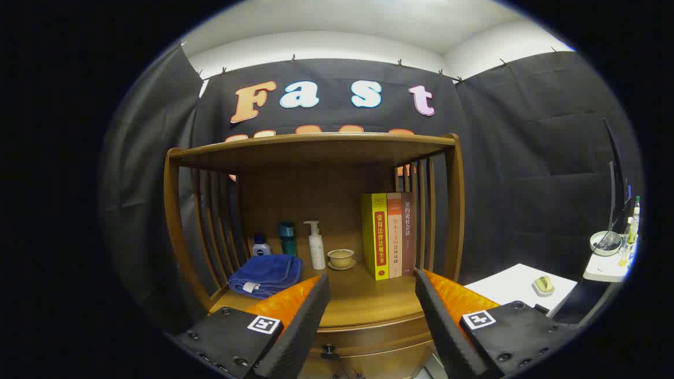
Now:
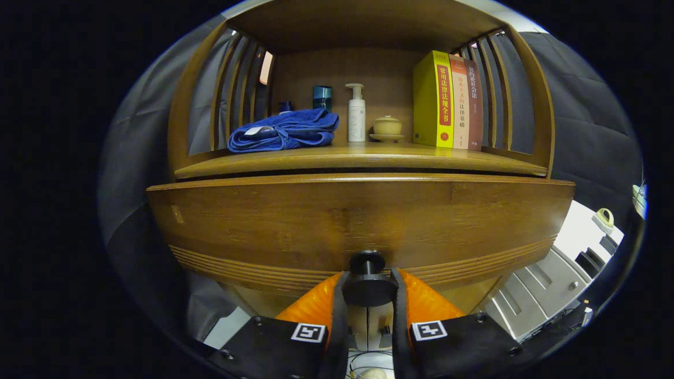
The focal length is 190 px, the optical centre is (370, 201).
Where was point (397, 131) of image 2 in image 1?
[349, 263]
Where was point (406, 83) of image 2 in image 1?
[354, 208]
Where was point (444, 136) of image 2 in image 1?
[381, 272]
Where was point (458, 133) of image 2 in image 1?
[393, 267]
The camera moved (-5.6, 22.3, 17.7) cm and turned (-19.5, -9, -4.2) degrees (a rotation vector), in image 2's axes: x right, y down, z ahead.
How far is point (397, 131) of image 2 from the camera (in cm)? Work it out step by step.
In image 1: (349, 263)
Lens distortion: too large to triangulate
Estimated depth ≈ 46.5 cm
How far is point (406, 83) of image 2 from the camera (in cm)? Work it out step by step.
In image 1: (354, 208)
Lens distortion: too large to triangulate
Estimated depth ≈ 47.2 cm
